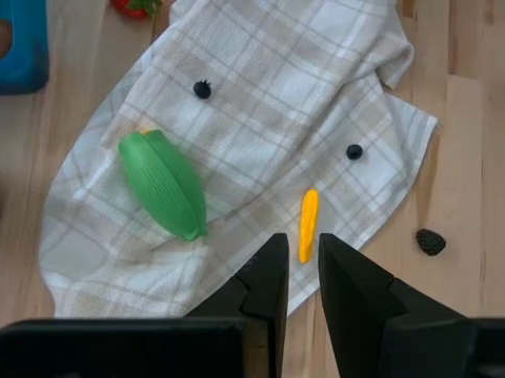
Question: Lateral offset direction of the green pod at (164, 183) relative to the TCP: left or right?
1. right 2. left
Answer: 2

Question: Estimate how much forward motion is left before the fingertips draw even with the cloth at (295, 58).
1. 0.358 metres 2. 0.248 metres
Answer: 2

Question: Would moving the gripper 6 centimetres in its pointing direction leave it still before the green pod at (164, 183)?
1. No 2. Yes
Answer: 2

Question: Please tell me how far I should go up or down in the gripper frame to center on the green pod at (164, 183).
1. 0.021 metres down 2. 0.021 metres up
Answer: 1

